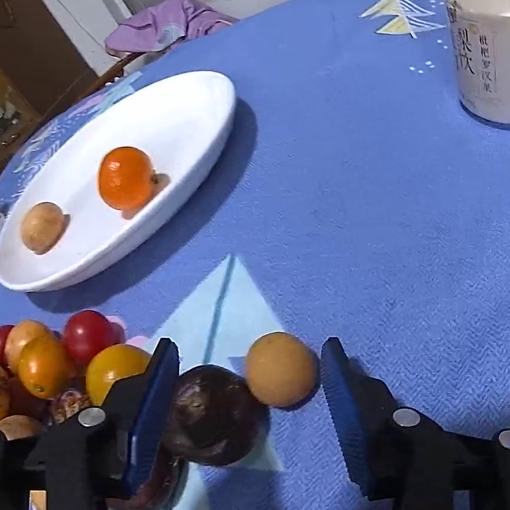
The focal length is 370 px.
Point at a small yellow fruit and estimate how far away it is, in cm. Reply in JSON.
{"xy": [282, 368], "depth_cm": 13.2}
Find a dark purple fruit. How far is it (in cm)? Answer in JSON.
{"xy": [210, 414], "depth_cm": 13.0}
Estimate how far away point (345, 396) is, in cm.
8.8
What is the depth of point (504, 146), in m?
0.168
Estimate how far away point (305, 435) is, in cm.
13.1
